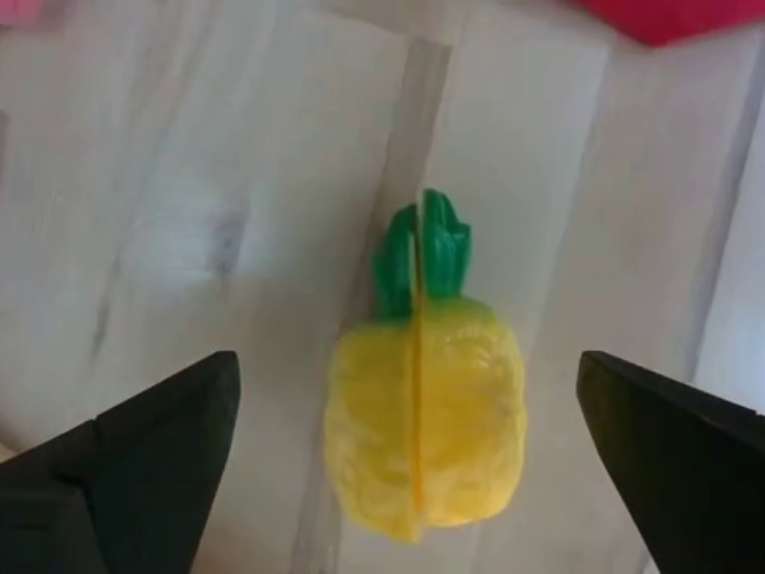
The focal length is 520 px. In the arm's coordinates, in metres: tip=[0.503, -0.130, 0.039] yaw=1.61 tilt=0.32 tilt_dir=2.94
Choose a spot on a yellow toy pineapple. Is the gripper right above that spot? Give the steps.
Yellow toy pineapple: at (426, 407)
Spot straight below the gripper: (422, 371)
Error right in the image ≈ 0.001 m
Error up in the image ≈ -0.007 m
Image right, in the arm's axes = (cos(yaw), sin(yaw)) = (cos(1.61), sin(1.61)) = (-0.039, 0.999)
Image up, in the arm's axes = (-sin(yaw), cos(yaw)) = (-0.999, -0.039)
Move = error right × image right + error up × image up = 0.001 × (-0.039, 0.999) + (-0.007) × (-0.999, -0.039) = (0.007, 0.001) m
New position = tip + move = (0.503, -0.130) + (0.007, 0.001) = (0.510, -0.129) m
Length of the move = √(0.007² + 0.001²) = 0.007 m
Lined up (within 0.02 m)? 0.007 < 0.02, so yes
